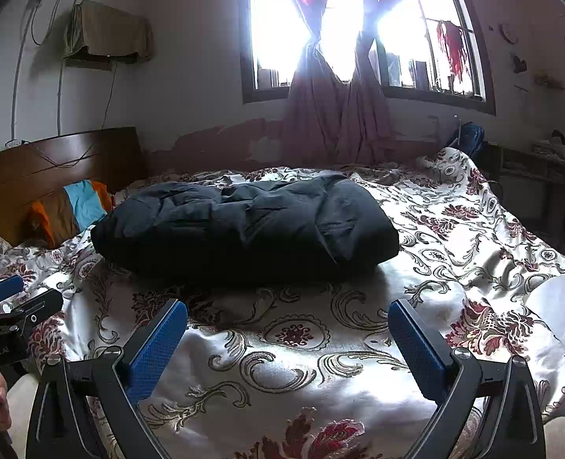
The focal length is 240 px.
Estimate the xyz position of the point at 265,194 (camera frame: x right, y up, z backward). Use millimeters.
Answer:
(-29, 58, -400)

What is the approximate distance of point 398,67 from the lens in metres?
1.155

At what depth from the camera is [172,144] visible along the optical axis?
1536 mm

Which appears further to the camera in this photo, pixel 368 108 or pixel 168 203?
pixel 368 108

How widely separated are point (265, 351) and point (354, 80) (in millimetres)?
1463

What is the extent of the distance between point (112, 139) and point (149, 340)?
5.600 ft

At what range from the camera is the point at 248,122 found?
1.423m

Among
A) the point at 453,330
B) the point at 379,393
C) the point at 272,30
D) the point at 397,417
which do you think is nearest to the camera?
the point at 397,417

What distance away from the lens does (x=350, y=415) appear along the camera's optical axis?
14.8cm

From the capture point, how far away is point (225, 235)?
0.338 meters

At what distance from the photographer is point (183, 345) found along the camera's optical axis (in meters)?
0.244

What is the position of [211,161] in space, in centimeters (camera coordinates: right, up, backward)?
(-48.2, 46.1, -154.9)

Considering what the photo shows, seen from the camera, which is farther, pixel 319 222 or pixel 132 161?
pixel 132 161

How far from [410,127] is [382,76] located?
0.366 metres

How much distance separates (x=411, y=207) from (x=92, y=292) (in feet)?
2.790

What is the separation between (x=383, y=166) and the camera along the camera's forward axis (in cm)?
122.0

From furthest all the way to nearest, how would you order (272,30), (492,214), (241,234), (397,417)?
(272,30)
(492,214)
(241,234)
(397,417)

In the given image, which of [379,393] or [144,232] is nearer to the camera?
[379,393]

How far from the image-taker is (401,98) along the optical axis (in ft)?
3.912

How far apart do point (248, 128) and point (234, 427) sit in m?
1.525

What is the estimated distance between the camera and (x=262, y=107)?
1376 mm

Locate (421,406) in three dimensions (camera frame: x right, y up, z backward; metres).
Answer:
(0.113, -0.144, -0.133)

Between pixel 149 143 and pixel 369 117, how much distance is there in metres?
1.527
